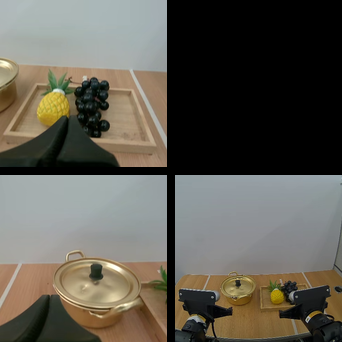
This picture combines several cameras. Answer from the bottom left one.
The physical length of the small black knob @ (95, 271) comes to roughly 3.2 cm.
A grasp on the small black knob @ (95, 271) requires a jaw opening of about 2.0 cm.
By my estimate, the small black knob @ (95, 271) is 27.5 cm from the camera.
Looking through the camera, the pot @ (92, 316) is about 24.6 cm away.
